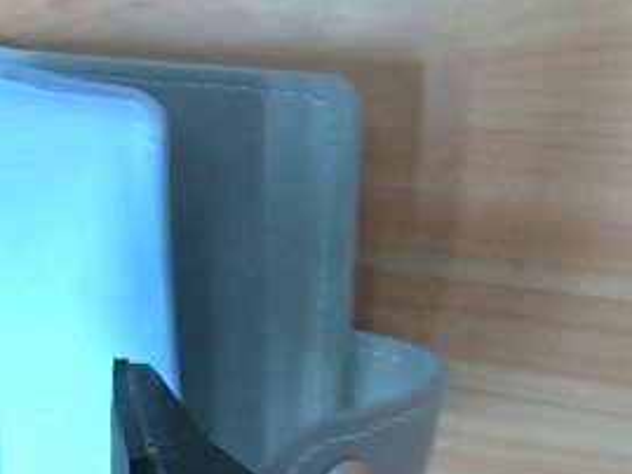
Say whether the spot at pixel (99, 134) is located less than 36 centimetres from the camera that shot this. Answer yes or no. yes
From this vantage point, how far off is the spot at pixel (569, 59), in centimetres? ~15.8 centimetres
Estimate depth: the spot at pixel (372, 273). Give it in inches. ~6.9 inches
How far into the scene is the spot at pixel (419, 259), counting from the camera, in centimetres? ~17.3 centimetres
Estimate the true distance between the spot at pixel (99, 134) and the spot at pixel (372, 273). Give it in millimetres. ~52 millimetres
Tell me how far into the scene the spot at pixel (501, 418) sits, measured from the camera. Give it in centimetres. ~17.7 centimetres
